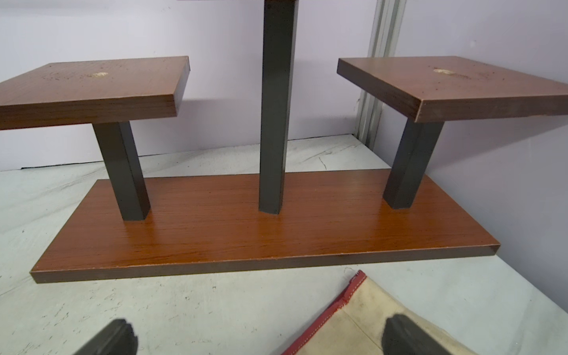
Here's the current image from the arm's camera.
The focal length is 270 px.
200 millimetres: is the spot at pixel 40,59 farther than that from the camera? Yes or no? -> yes
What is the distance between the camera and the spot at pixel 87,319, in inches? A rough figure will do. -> 8 inches.
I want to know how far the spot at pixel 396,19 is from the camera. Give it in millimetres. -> About 438 millimetres.
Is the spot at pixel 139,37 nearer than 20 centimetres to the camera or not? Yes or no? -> no
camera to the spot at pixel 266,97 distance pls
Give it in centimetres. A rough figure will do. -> The camera is 25 centimetres from the spot at pixel 266,97.
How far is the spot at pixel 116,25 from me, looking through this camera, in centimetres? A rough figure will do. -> The spot at pixel 116,25 sits about 34 centimetres away.
